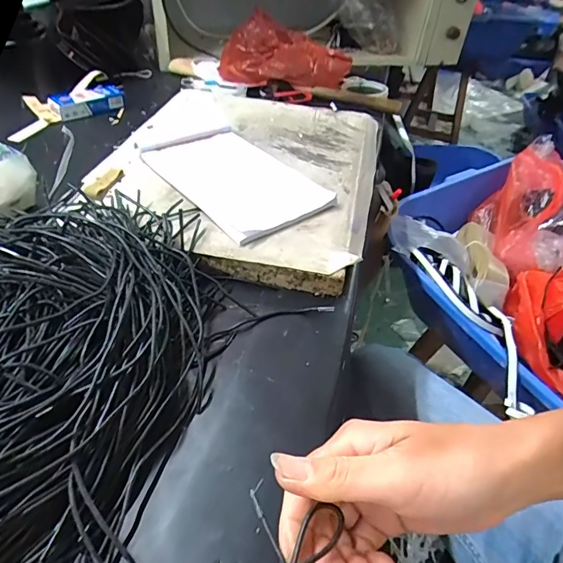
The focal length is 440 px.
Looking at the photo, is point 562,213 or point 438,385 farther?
point 562,213

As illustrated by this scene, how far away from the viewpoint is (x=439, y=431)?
0.208 m

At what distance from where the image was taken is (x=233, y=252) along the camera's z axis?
1.313ft

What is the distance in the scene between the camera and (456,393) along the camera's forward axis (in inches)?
18.95

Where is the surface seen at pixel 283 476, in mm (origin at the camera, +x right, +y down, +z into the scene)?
(1, 87, 196)

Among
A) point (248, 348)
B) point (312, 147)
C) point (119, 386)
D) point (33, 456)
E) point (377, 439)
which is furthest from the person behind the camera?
point (312, 147)

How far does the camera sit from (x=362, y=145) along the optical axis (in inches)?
23.30

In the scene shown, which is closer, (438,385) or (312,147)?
(438,385)

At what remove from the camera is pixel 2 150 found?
42.4 cm

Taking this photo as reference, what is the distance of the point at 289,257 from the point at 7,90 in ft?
1.963

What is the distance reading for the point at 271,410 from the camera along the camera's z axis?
309 millimetres

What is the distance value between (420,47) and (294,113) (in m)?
0.541

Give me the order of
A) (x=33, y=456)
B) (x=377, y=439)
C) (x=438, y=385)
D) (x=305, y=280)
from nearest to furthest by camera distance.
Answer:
(x=377, y=439), (x=33, y=456), (x=305, y=280), (x=438, y=385)

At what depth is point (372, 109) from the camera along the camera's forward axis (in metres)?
0.740

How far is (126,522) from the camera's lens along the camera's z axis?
0.807 ft

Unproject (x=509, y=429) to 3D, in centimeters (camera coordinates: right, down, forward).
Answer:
(11.3, 7.3, 21.7)

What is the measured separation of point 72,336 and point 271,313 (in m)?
0.157

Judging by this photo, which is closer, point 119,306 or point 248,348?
point 119,306

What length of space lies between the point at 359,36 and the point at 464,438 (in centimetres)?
104.1

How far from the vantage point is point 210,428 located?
11.70 inches

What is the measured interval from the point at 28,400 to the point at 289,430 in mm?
162

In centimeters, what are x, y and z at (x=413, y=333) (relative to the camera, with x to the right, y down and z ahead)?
(38.6, 15.3, 128.0)

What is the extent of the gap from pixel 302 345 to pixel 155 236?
0.531 ft
